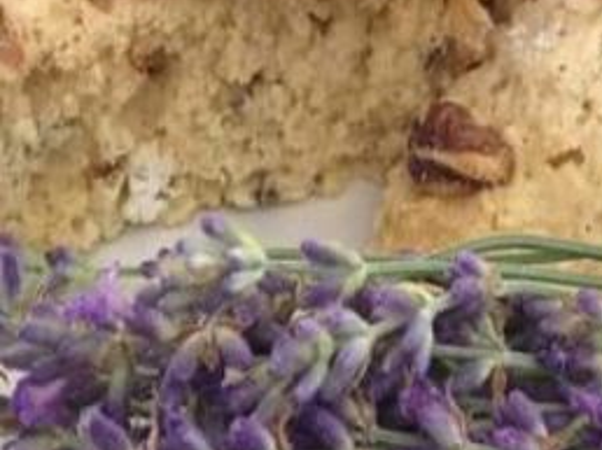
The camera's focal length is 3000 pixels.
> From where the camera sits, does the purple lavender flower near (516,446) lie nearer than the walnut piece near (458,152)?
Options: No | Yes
Yes
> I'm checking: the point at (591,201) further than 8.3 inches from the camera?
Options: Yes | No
Yes
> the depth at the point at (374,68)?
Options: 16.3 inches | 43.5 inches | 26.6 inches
16.3 inches
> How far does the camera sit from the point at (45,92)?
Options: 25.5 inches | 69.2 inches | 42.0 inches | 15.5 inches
15.5 inches
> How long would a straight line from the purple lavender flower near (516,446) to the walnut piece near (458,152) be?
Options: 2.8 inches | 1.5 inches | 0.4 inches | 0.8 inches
2.8 inches
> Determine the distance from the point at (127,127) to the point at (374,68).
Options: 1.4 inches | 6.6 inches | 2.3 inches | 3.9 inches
1.4 inches
